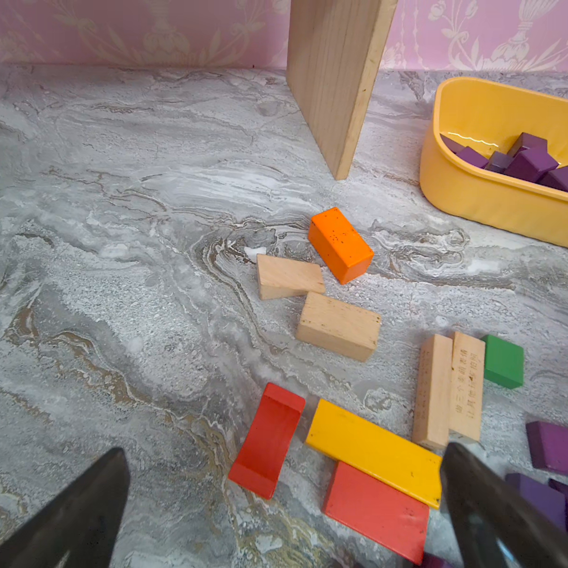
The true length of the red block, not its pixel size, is 0.06 m.
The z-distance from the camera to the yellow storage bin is 0.31 m.
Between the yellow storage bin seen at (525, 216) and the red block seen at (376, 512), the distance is 0.29 m.
